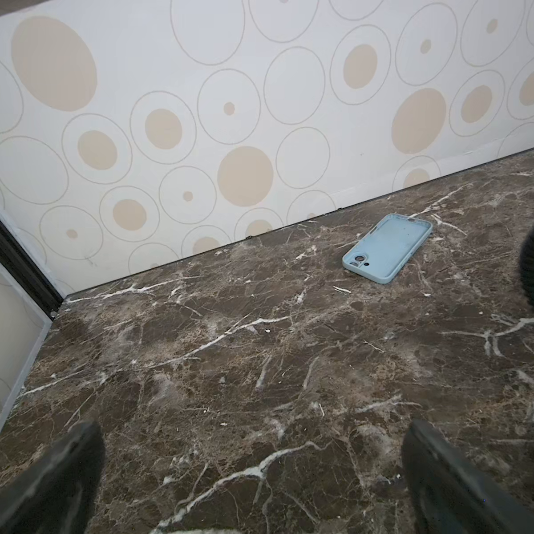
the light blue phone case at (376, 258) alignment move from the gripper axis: 189 mm to the right, 102 mm down
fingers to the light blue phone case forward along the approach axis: 339 mm
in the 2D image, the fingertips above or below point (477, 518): above
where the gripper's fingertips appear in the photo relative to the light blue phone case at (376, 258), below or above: below
